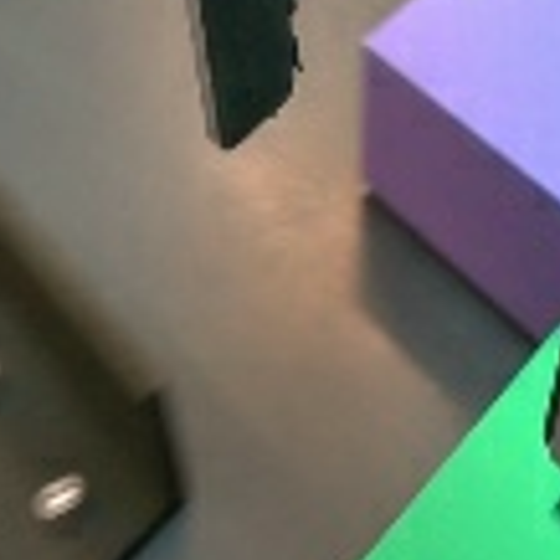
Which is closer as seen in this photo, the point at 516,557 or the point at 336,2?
the point at 516,557

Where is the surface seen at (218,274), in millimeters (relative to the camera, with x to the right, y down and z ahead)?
(-23, -1, 311)

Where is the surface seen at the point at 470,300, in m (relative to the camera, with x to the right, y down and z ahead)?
(0.072, 0.006, 0.298)

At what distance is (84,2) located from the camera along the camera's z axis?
403 millimetres

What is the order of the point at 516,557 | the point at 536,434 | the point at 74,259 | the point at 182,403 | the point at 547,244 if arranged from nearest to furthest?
the point at 516,557, the point at 536,434, the point at 547,244, the point at 182,403, the point at 74,259

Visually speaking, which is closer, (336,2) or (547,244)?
(547,244)

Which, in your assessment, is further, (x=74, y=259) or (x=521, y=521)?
(x=74, y=259)

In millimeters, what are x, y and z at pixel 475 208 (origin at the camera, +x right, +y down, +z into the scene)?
(68, -19, 280)

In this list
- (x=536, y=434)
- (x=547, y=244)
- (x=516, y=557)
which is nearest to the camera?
(x=516, y=557)

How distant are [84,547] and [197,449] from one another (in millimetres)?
44

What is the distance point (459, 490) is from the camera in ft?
0.734

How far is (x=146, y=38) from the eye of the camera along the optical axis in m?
0.388

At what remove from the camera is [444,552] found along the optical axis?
214mm

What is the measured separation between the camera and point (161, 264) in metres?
0.316

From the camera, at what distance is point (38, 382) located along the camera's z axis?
0.284m

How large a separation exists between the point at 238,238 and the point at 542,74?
0.399ft

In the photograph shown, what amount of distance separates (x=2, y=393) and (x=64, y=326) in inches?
1.65

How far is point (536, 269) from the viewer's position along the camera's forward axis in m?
0.267

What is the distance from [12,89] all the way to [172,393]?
0.491 ft

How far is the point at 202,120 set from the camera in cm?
35.7

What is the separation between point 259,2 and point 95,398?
13.9cm

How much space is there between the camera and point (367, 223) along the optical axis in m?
0.321

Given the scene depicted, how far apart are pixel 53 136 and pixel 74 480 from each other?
141 millimetres
